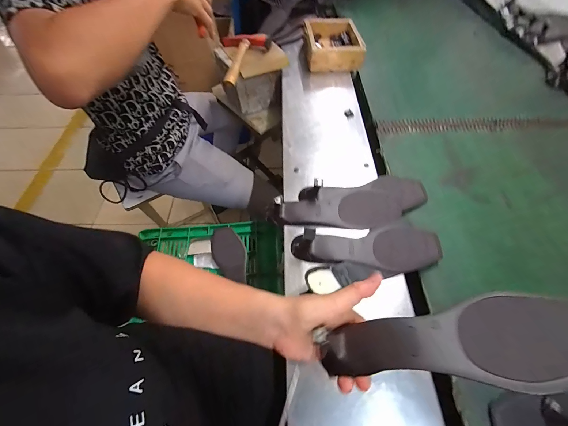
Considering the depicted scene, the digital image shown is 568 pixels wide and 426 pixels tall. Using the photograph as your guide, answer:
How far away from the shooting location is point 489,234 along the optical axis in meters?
0.489

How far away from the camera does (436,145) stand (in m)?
0.619

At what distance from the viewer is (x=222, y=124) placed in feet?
3.267

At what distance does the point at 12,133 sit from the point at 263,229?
2.258 m

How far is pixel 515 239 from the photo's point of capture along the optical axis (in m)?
0.479

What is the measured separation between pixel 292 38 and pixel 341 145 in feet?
1.623

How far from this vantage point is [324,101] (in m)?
0.693

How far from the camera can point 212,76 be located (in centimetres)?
156.3

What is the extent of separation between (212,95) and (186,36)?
0.575 metres

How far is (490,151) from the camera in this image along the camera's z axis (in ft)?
2.003

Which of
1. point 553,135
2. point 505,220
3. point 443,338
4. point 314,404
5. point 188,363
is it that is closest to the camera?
point 443,338

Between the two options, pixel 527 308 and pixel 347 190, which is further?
pixel 347 190

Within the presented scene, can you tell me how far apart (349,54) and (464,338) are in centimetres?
73.1

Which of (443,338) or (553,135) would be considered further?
(553,135)

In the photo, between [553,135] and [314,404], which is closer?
[314,404]

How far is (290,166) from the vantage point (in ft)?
1.872

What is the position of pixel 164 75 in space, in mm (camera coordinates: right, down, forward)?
(-317, -365, 705)

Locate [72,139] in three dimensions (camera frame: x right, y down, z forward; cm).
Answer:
(-141.0, -48.8, 176.5)

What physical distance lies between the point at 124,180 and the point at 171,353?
1.871 feet

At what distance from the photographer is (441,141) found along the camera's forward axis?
62.6 centimetres

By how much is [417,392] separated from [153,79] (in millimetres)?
816

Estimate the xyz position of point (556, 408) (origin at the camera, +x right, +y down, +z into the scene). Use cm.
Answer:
(35.1, 25.2, 34.1)

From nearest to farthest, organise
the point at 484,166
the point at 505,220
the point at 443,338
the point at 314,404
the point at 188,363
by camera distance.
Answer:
the point at 443,338 → the point at 314,404 → the point at 188,363 → the point at 505,220 → the point at 484,166
